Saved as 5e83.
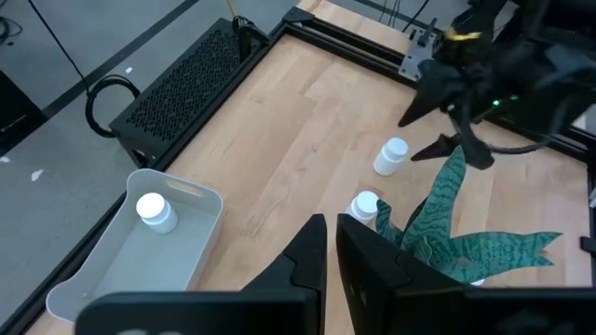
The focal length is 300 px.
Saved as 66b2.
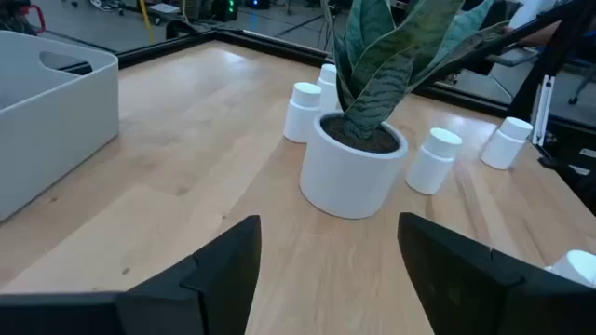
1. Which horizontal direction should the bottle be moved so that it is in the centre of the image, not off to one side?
Left.
